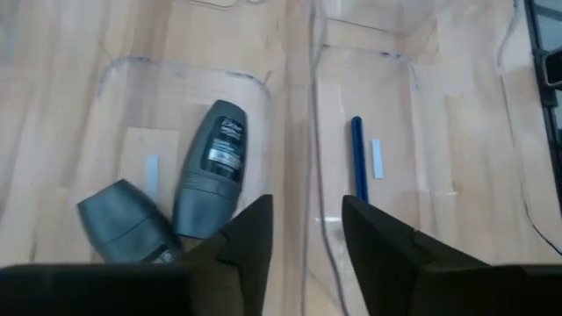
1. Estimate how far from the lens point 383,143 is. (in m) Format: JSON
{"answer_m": 0.288}
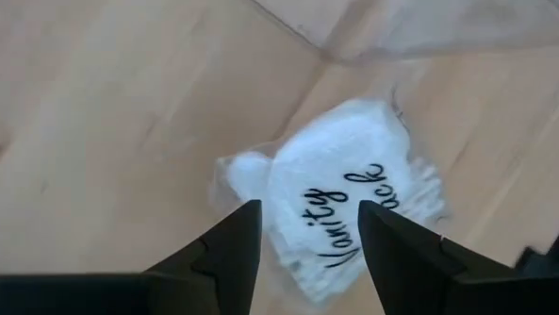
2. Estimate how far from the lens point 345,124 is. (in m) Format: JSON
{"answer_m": 0.136}
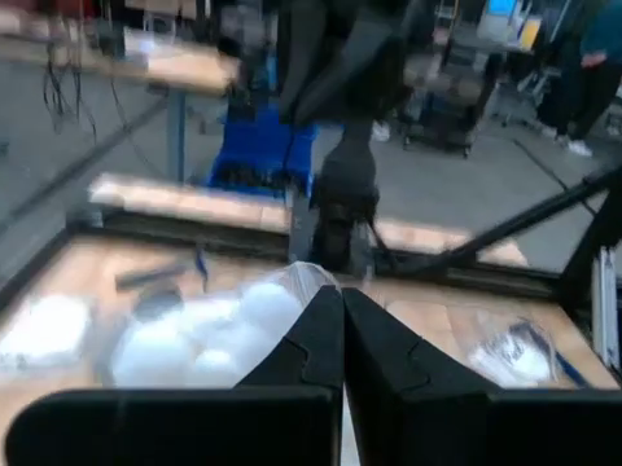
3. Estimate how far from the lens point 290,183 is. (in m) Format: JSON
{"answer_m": 2.440}
